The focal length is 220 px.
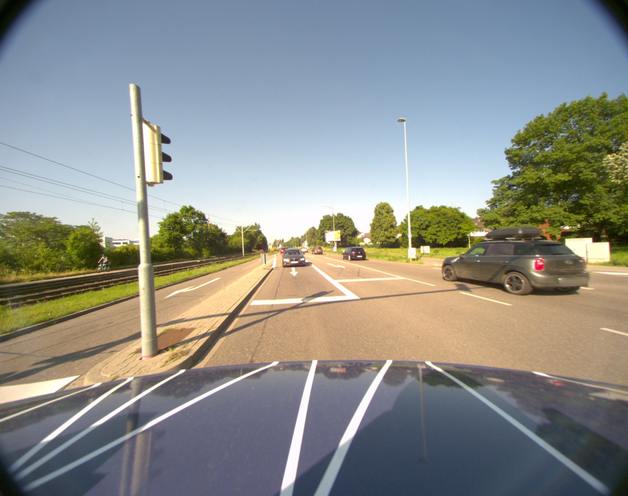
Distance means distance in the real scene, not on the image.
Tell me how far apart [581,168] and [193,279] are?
152 feet

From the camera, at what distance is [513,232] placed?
38.8 m

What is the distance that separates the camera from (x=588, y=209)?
29.3 m

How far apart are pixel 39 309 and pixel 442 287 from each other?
45.2ft

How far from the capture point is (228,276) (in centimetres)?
1365

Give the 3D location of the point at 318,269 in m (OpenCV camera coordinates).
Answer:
(0.23, 1.32, 15.25)

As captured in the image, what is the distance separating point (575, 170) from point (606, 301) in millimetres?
36933

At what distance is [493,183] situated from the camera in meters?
39.3

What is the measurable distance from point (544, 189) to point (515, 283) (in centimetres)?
3988

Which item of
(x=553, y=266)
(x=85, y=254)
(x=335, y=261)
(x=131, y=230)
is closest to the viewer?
(x=131, y=230)

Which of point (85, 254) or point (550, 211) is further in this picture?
point (550, 211)

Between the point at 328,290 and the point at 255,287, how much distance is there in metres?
2.88

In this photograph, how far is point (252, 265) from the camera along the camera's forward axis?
921 inches

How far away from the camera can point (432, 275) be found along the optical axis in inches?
456

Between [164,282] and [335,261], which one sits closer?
[164,282]

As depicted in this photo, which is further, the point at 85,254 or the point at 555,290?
the point at 85,254

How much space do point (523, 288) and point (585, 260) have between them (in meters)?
1.47

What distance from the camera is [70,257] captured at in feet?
75.8

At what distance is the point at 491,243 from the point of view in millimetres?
49562

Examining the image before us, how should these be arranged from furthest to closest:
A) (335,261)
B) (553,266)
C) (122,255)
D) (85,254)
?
(122,255)
(85,254)
(335,261)
(553,266)

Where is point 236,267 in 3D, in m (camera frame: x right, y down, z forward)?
(-7.77, 1.65, 21.84)

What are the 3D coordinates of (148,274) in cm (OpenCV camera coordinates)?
(-1459, 209, 1930)

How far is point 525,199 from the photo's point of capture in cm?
3320
